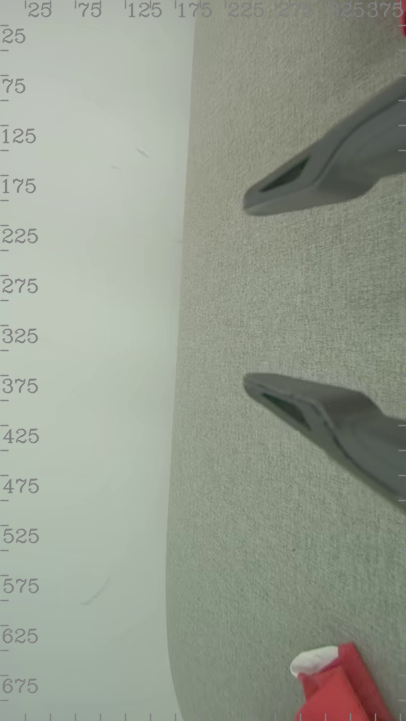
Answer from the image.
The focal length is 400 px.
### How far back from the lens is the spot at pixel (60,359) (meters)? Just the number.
0.476

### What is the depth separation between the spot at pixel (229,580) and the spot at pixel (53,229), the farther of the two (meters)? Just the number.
0.177

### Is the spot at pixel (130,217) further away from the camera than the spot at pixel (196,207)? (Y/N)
Y

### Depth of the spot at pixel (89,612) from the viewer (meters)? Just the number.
0.507

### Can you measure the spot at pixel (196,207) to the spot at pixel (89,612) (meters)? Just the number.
0.475

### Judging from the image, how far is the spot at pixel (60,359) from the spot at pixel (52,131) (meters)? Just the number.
0.277

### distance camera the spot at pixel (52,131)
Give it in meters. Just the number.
0.453

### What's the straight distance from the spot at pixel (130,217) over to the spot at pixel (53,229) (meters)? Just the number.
0.098

